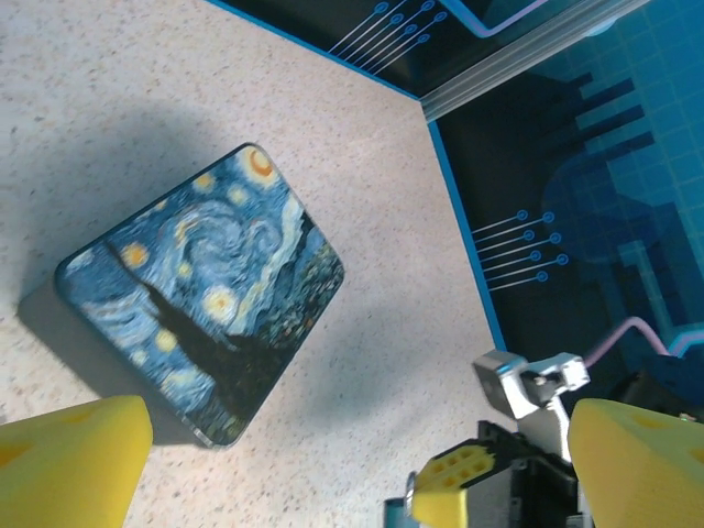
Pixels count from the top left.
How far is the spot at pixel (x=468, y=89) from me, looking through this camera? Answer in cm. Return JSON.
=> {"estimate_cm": 76.3}
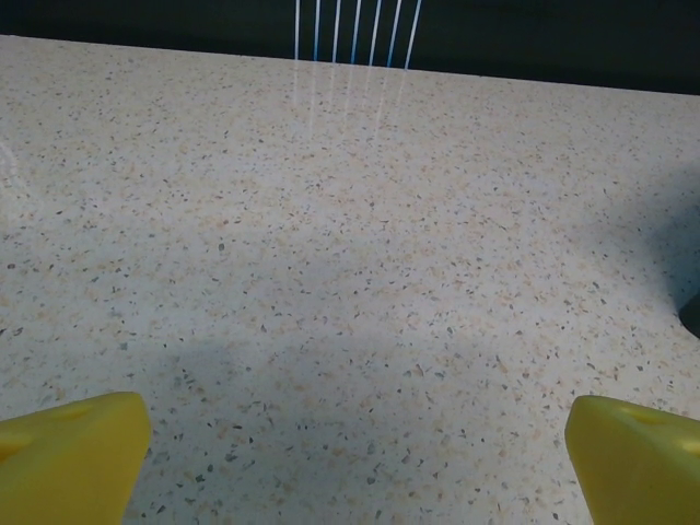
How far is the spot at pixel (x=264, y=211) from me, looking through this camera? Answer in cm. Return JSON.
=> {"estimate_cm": 25.2}
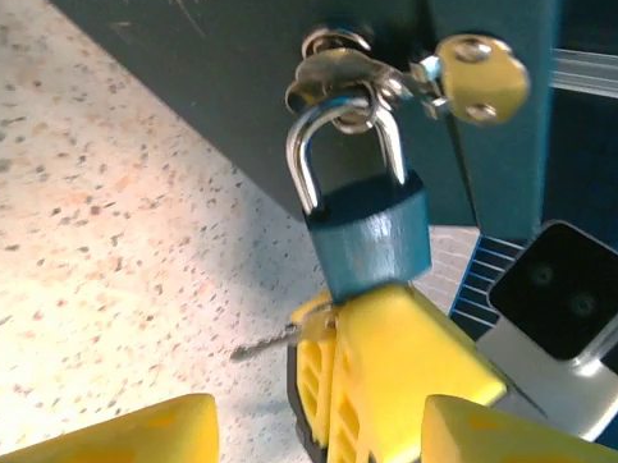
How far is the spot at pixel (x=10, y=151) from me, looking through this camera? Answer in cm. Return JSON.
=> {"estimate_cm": 11.7}
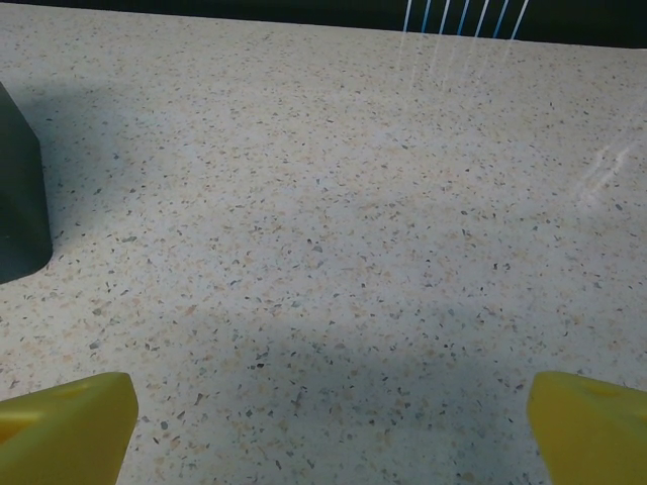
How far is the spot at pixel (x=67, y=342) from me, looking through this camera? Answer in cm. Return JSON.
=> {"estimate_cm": 17.5}
